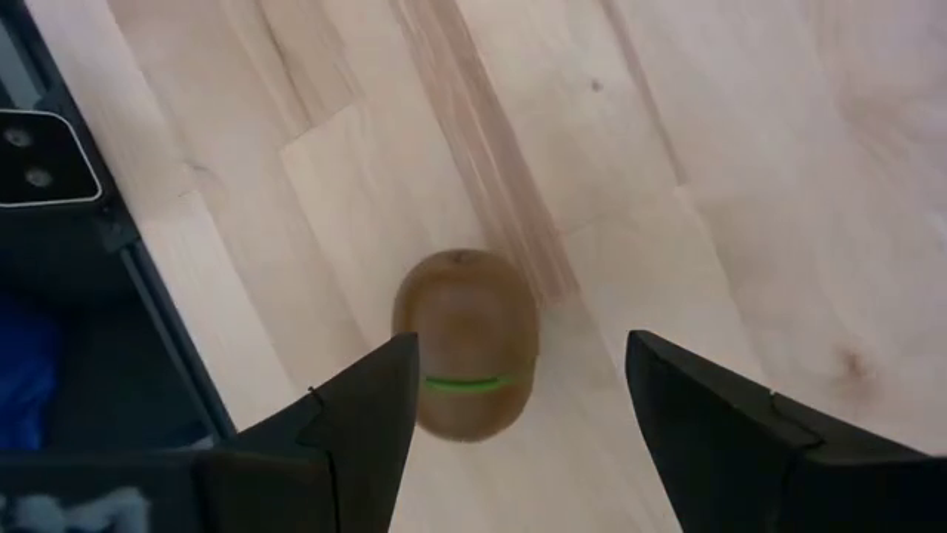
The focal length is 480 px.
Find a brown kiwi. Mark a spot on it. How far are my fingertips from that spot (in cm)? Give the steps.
Where the fingertips would meet: pixel (522, 351), depth ≈ 10.9 cm
Brown kiwi: pixel (465, 302), depth ≈ 14.9 cm
Forward = object depth − fingertip depth = 14.9 − 10.9 = 4.0 cm
Right of the fingertips ≈ -1.4 cm
Down from the fingertips ≈ -0.8 cm
Distance = √(forward² + right² + down²) = √(4.0² + (-1.4)² + (-0.8)²) = 4.3 cm
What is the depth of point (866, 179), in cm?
14.7
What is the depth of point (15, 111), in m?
0.201
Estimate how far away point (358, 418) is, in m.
0.067
